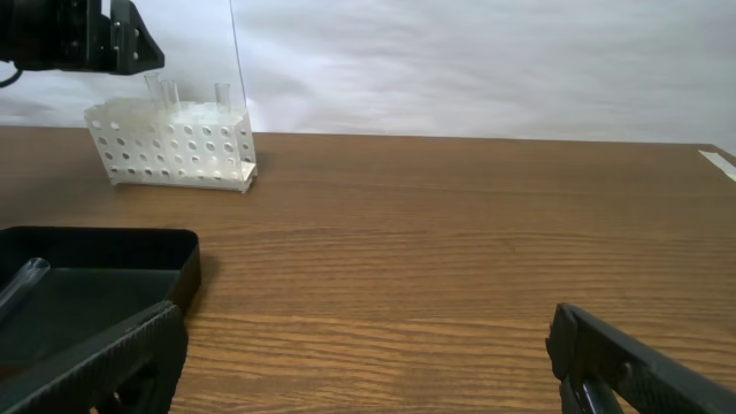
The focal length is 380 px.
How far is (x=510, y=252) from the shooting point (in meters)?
0.388

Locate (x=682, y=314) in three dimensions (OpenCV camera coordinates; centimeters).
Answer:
(27.2, 9.0, 32.2)

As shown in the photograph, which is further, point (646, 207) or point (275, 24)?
point (275, 24)

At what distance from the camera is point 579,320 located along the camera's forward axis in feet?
0.283

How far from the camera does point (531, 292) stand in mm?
340

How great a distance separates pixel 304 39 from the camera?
1.791 feet

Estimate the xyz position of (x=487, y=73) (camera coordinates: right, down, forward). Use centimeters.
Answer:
(18.4, -20.9, 57.0)

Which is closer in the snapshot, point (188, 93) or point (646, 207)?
point (646, 207)

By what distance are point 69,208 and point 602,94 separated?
752 mm

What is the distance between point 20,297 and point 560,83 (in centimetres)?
69.9

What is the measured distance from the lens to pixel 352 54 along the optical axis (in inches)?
21.96

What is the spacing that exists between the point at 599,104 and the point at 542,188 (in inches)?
8.56

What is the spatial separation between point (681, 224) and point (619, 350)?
0.483 m

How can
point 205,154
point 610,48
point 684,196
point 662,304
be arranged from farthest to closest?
point 610,48, point 684,196, point 205,154, point 662,304

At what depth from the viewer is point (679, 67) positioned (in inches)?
22.08

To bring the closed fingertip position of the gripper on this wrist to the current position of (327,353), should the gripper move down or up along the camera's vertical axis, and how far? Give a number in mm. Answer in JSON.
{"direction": "down", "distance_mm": 76}

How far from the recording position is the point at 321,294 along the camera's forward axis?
331 millimetres

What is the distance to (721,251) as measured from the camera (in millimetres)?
397

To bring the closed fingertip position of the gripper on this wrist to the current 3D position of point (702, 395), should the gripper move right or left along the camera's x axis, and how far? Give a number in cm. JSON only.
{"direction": "right", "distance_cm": 5.3}

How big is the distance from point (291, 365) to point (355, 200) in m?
0.230

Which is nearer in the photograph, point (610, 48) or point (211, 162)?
point (211, 162)

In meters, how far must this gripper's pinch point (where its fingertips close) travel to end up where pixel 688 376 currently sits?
0.065

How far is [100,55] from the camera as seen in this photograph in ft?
1.091

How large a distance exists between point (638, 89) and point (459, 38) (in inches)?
11.67

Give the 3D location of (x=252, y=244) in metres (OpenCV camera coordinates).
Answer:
(-0.117, 0.035, 0.387)

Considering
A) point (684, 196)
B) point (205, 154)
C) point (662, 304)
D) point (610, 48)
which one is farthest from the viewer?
point (610, 48)

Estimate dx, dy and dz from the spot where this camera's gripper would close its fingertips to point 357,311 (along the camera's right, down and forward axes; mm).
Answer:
(-8, 54, 218)
